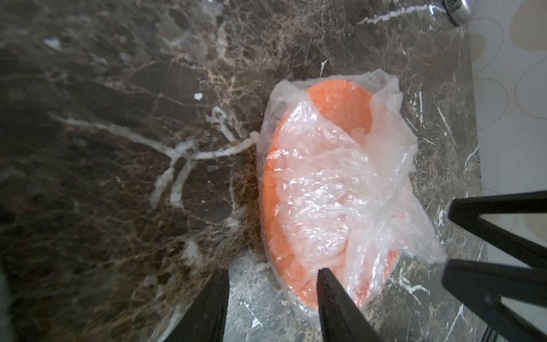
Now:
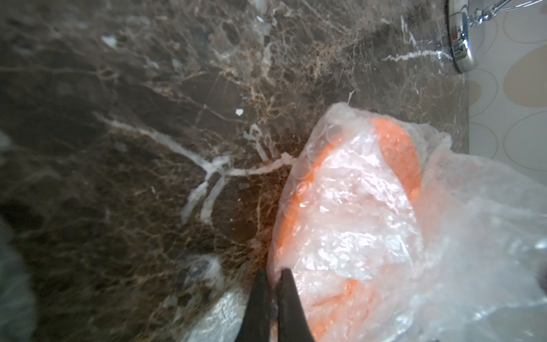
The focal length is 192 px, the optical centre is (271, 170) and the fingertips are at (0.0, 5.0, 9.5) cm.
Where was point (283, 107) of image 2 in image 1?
[246, 86]
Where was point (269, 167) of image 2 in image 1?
[237, 148]
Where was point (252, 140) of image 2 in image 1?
[216, 122]
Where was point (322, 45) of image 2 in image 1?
[283, 17]
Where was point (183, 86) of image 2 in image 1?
[134, 78]
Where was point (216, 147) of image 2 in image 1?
[178, 133]
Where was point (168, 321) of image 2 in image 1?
[150, 298]
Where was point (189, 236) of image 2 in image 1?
[160, 219]
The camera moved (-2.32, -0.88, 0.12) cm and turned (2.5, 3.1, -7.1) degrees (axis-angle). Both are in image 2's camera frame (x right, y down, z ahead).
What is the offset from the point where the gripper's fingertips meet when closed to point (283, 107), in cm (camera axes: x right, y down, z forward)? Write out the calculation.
In image 1: (246, 86)
Lens distortion: small
With the camera's turn undone = (246, 86) rotated by (-2.5, -3.1, 7.1) degrees = (246, 92)
Parallax in x = 246 - 283 = -37 px
Pixels from centre = 246 - 271 = -25 px
Depth = (focal length * move right - pixels from centre * move ahead) / parallax = (192 * (-2.32) - (-25) * 0.12) / (-37) = (-445.44 - (-3)) / (-37) = -442.44 / (-37) = 12.0 cm
Right of the camera ≈ 0.8 cm
Down from the camera ≈ -3.7 cm
Offset = (right, down, depth) - fingertips = (0.8, -3.7, 12.0) - (0.0, 5.0, 9.5) = (0.8, -8.7, 2.5) cm
Would the fingertips close on that exact spot? no
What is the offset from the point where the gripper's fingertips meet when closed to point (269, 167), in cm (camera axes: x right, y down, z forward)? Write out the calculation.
In image 1: (237, 148)
Lens distortion: small
With the camera's turn undone = (237, 148) rotated by (-2.5, -3.1, 7.1) degrees = (229, 152)
Parallax in x = 229 - 269 = -40 px
Pixels from centre = 229 - 271 = -42 px
Depth = (focal length * move right - pixels from centre * move ahead) / parallax = (192 * (-2.32) - (-42) * 0.12) / (-40) = (-445.44 - (-5.04)) / (-40) = -440.4 / (-40) = 11.0 cm
Right of the camera = (x - centre x) * depth / focal length = (269 - 271) * 11.0 / 192 = -0.1 cm
Down from the camera = (y - centre y) * depth / focal length = (167 - 170) * 11.0 / 192 = -0.2 cm
Offset = (right, down, depth) - fingertips = (-0.1, -0.2, 11.0) - (0.0, 5.0, 9.5) = (-0.1, -5.2, 1.5) cm
Would the fingertips close on that exact spot? no
